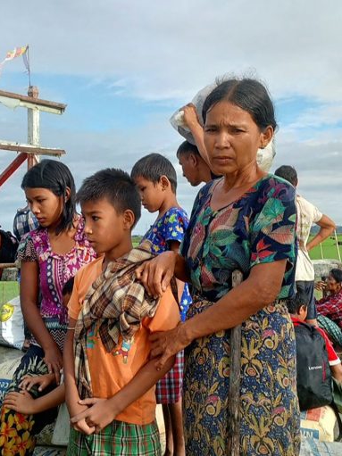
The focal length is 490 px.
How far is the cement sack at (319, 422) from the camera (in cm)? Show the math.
Endpoints: (300, 424), (337, 424)
Actual size ≈ 22.4 cm
Size in the image = 337 - 300 = 37 px
Distance = focal length · actual size / size in the image = 490 · 22.4 / 37 = 296.6 cm
